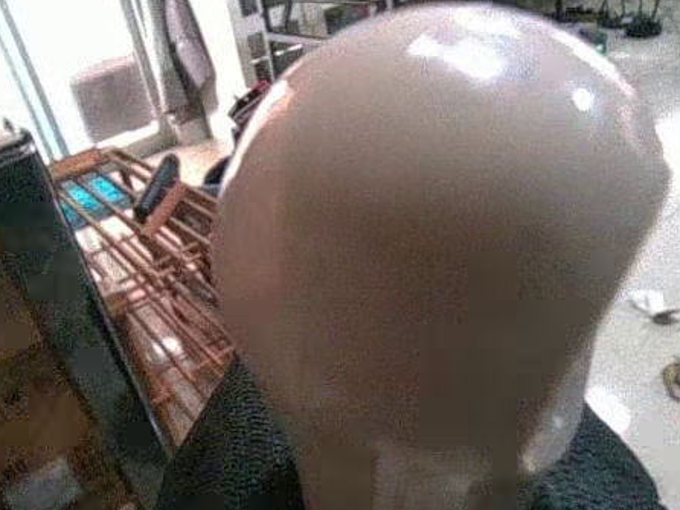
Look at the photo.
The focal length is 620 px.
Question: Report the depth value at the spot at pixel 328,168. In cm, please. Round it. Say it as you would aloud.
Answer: five centimetres

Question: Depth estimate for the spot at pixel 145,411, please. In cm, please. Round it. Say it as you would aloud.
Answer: seventy-nine centimetres

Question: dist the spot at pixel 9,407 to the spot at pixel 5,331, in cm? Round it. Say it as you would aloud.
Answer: fourteen centimetres

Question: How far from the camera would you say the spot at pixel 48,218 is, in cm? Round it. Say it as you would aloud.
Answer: sixty-three centimetres

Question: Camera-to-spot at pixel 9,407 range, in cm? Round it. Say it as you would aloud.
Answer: eighty-one centimetres

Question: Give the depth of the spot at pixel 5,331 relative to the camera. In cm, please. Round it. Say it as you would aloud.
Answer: seventy-four centimetres

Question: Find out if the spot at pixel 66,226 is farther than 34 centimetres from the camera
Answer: yes

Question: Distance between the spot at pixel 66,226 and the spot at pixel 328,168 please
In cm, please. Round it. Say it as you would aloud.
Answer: sixty-six centimetres

